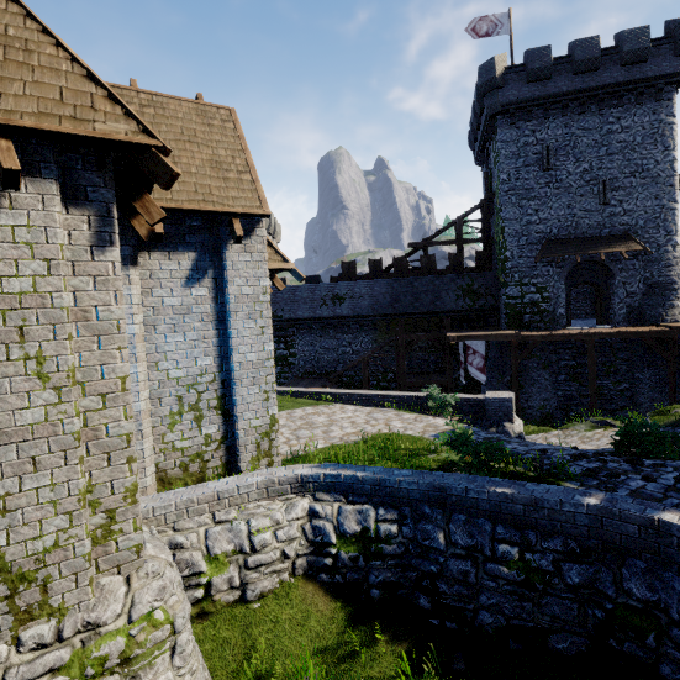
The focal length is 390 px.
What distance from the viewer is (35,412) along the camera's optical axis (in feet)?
15.0

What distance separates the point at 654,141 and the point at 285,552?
29390 millimetres

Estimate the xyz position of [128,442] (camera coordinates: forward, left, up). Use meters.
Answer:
(5.27, 2.77, -1.33)

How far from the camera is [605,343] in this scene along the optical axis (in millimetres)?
24168

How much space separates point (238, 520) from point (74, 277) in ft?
15.8

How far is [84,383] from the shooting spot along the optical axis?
497 centimetres

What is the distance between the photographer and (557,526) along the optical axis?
6.29 m

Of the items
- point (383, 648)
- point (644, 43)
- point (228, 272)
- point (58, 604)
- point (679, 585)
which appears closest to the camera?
point (58, 604)

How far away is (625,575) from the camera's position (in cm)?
574

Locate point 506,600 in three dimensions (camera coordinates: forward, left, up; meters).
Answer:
(6.26, -2.56, -3.99)

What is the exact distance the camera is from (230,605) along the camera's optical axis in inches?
267

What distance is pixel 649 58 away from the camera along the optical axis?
2188cm

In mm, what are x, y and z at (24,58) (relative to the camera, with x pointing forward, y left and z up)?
(4626, 3811, 3397)

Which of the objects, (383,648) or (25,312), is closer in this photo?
(25,312)

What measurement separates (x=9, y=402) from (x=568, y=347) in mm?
26931

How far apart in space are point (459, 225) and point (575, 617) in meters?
26.9

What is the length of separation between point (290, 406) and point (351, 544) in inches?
343

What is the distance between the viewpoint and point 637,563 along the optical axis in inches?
226

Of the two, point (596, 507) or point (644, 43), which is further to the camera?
point (644, 43)

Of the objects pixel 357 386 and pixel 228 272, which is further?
pixel 357 386

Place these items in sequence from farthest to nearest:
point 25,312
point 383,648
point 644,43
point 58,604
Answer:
1. point 644,43
2. point 383,648
3. point 58,604
4. point 25,312

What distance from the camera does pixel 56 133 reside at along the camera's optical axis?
4.26 meters

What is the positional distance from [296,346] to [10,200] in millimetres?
26808
